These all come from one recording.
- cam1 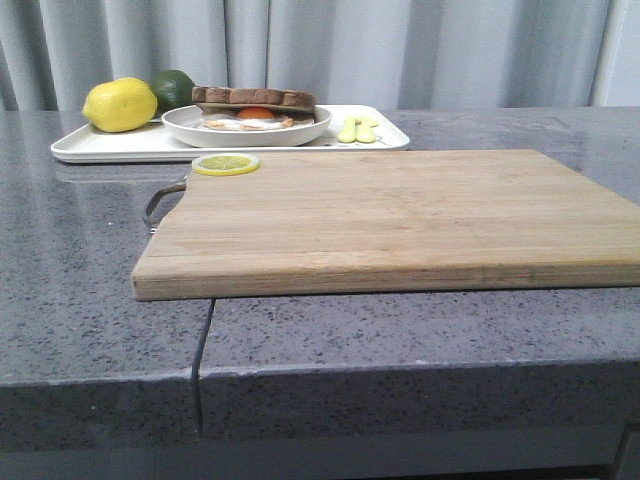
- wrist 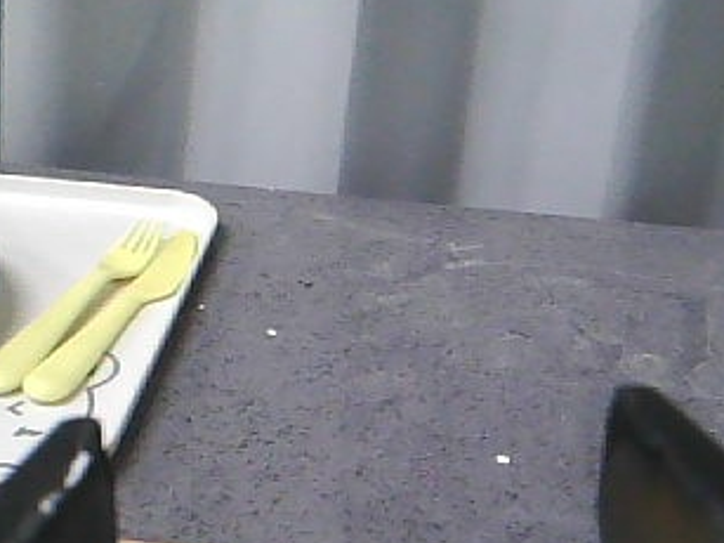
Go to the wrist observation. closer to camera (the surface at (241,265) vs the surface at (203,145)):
the surface at (241,265)
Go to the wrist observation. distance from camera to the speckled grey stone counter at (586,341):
59.1 centimetres
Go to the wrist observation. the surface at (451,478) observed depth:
49.1 centimetres
